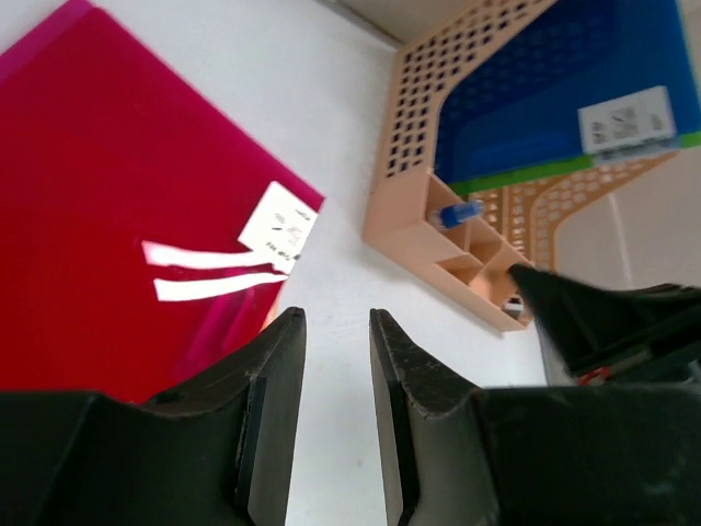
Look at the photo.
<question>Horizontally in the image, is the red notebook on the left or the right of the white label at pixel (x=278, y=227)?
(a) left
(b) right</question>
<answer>(a)</answer>
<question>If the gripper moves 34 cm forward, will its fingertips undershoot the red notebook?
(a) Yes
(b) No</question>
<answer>(b)</answer>
